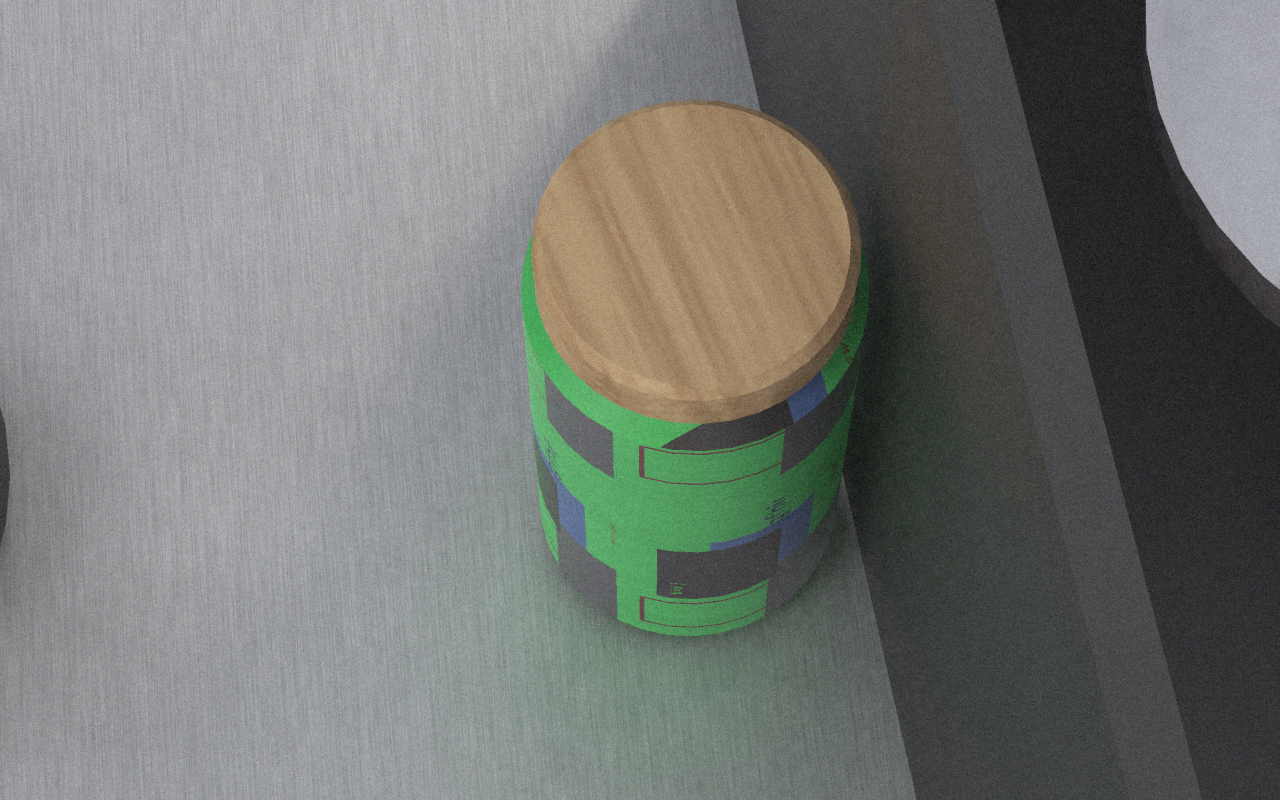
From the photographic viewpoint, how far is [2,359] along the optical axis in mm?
717

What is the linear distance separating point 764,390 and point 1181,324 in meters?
0.175

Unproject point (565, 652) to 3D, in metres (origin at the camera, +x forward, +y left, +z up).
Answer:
(0.692, 0.016, -0.053)

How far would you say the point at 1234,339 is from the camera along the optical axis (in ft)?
2.345

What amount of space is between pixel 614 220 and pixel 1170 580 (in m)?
0.178

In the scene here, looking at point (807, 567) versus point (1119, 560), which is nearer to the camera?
point (1119, 560)

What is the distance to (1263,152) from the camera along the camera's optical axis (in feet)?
2.203

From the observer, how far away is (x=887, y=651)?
68.5 cm

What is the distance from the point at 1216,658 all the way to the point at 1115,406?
6.0 cm

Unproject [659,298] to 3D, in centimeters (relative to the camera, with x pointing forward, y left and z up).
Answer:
(57.4, -0.3, 1.8)

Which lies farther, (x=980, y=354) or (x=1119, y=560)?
(x=980, y=354)

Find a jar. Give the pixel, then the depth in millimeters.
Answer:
[692, 362], 569 millimeters

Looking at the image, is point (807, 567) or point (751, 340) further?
point (807, 567)

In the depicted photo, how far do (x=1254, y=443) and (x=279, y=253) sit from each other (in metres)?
0.217

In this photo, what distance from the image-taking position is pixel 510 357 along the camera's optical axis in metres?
0.717

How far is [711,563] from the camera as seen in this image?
25.35 inches

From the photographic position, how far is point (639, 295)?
0.574m

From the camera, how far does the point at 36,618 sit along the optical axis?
0.695 metres
